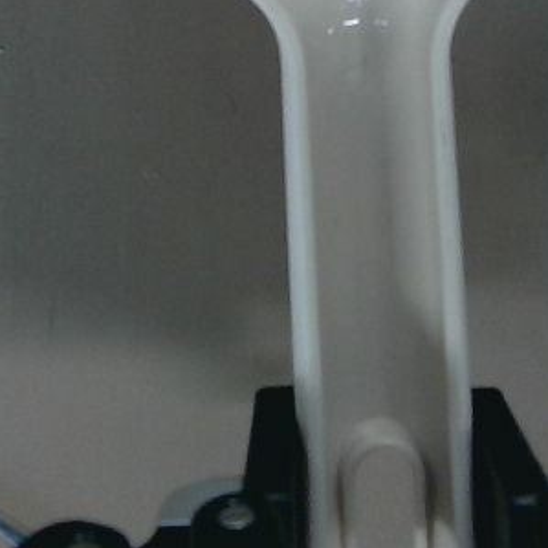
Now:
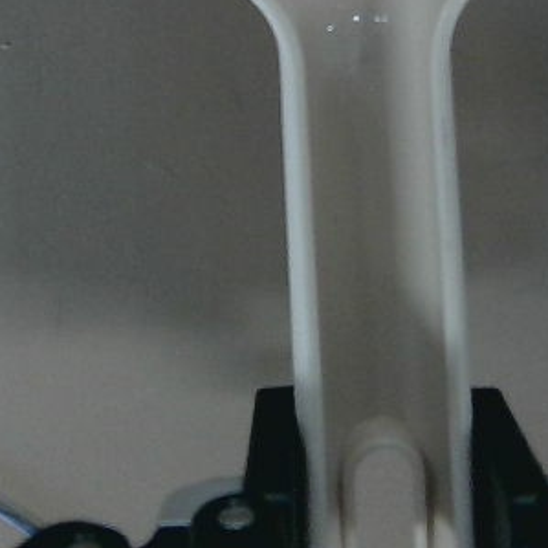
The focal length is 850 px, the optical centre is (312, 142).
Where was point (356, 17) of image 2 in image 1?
[357, 20]
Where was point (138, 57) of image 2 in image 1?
[133, 62]
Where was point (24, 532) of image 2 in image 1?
[12, 542]
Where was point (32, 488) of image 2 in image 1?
[22, 498]
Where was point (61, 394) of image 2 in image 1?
[53, 403]
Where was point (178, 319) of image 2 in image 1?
[172, 326]
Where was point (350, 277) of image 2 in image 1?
[350, 279]
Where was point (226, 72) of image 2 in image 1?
[221, 77]
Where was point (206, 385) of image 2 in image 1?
[199, 393]
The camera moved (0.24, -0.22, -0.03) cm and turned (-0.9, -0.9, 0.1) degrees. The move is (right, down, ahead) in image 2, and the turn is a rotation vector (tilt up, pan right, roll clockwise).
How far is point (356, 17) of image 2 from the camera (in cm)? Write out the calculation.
Match in image 1: (357, 20)
Lens distortion: small
With the camera's turn undone = (357, 20) rotated by (0.9, 0.9, -0.1) degrees = (370, 6)
Disparity in x = 370 - 356 = 14 px
Pixels from centre = 370 - 312 = 58 px
Depth = (focal length * move right - pixels from centre * move ahead) / disparity = (850 * 0.24 - 58 * (-0.03)) / 14 = (204 - (-1.74)) / 14 = 205.74 / 14 = 14.7 cm
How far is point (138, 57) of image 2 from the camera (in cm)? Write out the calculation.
Match in image 1: (133, 62)
Lens distortion: small
With the camera's turn undone = (133, 62) rotated by (0.9, 0.9, -0.1) degrees = (146, 49)
Disparity in x = 146 - 138 = 8 px, too small to triangulate
Depth ≈ 22.3 cm
